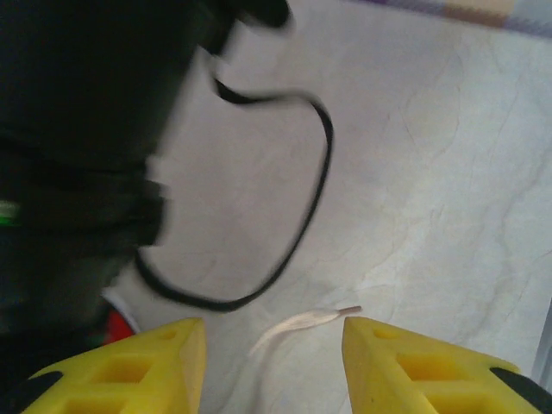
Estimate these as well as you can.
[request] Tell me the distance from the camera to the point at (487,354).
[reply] 23.2 centimeters
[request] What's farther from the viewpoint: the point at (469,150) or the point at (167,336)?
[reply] the point at (469,150)
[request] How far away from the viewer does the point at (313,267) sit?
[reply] 28.1 centimeters
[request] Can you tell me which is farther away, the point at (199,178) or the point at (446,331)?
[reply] the point at (199,178)
